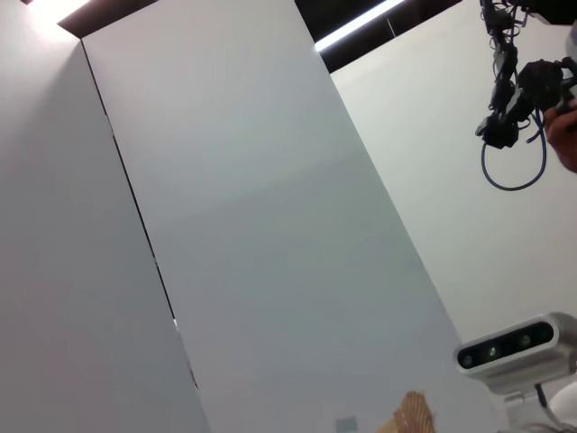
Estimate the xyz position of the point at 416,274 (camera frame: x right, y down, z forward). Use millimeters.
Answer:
(214, 90, 885)

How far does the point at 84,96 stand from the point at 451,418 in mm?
890

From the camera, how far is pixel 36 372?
68.4 centimetres

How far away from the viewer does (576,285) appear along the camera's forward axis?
1.851 m

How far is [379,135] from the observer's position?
2228 mm

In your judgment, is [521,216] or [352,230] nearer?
[352,230]

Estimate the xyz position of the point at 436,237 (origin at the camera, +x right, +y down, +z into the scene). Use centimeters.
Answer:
(57.2, 7.0, 204.3)

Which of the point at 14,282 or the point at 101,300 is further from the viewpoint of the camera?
the point at 101,300

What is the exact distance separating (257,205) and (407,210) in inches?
48.82

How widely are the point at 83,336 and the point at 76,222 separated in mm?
200

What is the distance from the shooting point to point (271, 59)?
41.16 inches

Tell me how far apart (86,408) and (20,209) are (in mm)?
296

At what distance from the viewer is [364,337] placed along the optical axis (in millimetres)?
886

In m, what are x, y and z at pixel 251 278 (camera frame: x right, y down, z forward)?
(-0.056, 0.105, 0.968)

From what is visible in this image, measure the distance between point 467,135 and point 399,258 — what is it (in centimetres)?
135.8

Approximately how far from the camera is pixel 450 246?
2.019 meters

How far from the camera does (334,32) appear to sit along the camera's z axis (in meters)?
3.496

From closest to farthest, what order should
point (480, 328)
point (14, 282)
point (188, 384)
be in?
point (14, 282) < point (188, 384) < point (480, 328)

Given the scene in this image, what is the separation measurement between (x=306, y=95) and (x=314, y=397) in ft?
1.733

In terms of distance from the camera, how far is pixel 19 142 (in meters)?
0.864

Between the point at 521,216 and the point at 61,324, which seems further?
the point at 521,216

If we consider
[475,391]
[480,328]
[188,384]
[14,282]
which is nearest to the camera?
[14,282]

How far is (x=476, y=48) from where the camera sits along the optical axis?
2.181m
